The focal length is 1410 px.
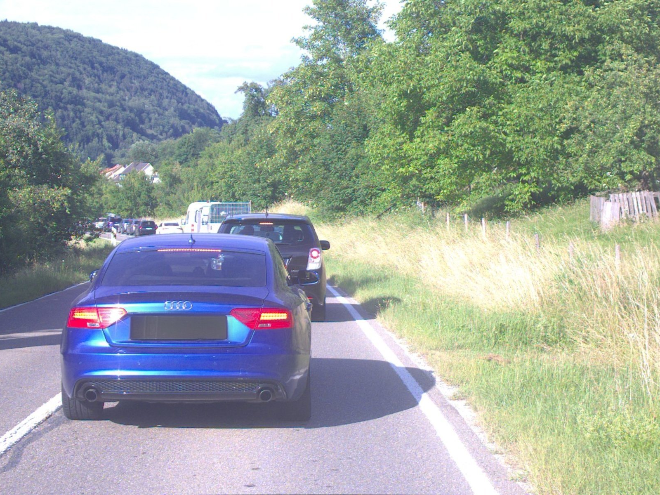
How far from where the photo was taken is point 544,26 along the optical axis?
44.8 metres

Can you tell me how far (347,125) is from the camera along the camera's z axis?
72387 mm

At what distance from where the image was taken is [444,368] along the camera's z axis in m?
14.6

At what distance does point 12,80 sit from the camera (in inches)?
1812

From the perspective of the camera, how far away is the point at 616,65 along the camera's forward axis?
45.5 m

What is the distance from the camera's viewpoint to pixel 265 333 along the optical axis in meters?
9.63

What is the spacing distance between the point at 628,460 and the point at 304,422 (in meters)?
2.66

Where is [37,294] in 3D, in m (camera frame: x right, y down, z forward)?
(-5.54, 0.89, 26.68)

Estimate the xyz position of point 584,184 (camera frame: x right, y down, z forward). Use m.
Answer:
(8.22, -2.03, 45.78)

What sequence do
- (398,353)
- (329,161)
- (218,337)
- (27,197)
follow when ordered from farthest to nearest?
(329,161) → (27,197) → (398,353) → (218,337)

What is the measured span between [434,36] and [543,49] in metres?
4.82

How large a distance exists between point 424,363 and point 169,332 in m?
5.91

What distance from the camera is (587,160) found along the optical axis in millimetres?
39054

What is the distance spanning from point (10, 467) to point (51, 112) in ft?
128

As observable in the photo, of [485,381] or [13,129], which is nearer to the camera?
[485,381]

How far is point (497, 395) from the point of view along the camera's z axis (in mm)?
12154

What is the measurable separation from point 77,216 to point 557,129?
16.0 metres

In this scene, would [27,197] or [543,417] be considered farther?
[27,197]

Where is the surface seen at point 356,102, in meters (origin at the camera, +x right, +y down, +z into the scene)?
(1.34, -7.41, 72.90)

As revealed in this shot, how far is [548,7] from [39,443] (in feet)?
124

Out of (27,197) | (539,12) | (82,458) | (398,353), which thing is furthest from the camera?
(539,12)

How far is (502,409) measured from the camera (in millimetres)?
11158

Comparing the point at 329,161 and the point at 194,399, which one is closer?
the point at 194,399
